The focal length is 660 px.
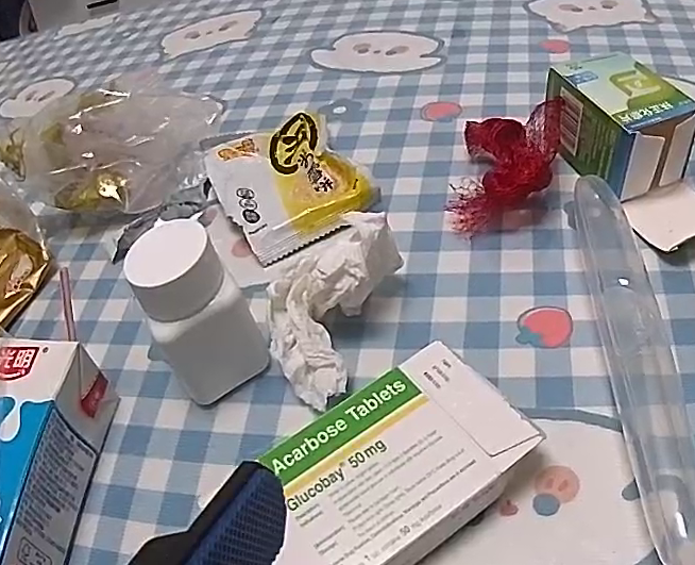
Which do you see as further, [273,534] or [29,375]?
[29,375]

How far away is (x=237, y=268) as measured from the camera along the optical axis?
339 millimetres

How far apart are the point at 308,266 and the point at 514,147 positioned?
0.13 metres

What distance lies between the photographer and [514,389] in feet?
0.83

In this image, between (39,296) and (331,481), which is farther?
(39,296)

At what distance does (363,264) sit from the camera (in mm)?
267

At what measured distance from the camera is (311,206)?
0.34 metres

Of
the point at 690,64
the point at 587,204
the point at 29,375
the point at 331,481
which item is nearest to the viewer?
the point at 331,481

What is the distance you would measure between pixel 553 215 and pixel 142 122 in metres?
0.24

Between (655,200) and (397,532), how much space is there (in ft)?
0.72

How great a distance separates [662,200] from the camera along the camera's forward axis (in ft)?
1.01

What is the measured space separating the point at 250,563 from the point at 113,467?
19.7cm

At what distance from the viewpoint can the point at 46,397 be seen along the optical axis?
25.0 centimetres

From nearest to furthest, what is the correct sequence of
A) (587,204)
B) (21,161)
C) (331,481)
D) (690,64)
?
(331,481) → (587,204) → (21,161) → (690,64)

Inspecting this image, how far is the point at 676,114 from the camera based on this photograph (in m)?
0.28

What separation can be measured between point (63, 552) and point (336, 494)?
128 mm

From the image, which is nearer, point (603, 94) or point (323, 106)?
point (603, 94)

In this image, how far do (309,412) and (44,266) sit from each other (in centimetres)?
20.4

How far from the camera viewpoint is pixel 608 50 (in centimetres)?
42.9

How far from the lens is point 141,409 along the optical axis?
289mm

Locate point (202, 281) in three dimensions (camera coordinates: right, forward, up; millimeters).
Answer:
(-56, 246, 0)

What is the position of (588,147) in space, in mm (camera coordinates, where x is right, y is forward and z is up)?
(123, 319, 72)

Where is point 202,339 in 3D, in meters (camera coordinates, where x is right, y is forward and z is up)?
(-0.059, 0.257, -0.022)
